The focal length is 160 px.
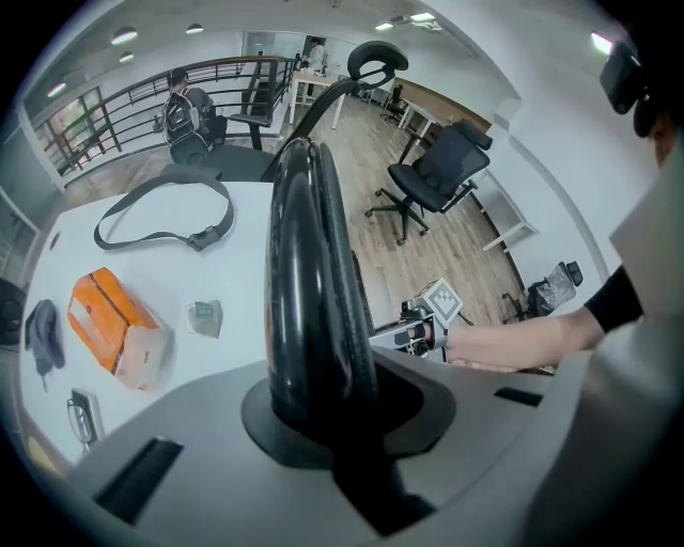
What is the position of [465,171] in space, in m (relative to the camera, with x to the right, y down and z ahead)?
(1.101, -0.889, 1.084)

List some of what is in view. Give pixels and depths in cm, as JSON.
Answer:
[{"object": "backrest", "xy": [304, 267], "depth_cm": 6.8}]

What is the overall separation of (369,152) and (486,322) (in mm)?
2756

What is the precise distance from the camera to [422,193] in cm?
106.7

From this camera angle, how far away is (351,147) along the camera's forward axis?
2.053 metres

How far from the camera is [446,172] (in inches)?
46.58

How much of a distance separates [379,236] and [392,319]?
2.376 feet

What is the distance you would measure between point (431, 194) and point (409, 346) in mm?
1311

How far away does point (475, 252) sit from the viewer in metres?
1.788

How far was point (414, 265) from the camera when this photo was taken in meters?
1.372

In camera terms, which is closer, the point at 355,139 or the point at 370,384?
the point at 370,384

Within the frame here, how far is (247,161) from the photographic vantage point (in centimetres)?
70.7

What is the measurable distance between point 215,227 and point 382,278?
1.141 metres

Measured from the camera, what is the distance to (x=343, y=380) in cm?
6.5

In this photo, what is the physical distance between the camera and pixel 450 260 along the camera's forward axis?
1.557 m

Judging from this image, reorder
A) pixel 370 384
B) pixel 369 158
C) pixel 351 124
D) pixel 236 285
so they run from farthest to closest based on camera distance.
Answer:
1. pixel 351 124
2. pixel 369 158
3. pixel 236 285
4. pixel 370 384

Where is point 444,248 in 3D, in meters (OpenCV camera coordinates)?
(1.141, -0.259, 1.606)

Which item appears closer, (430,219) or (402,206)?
(402,206)
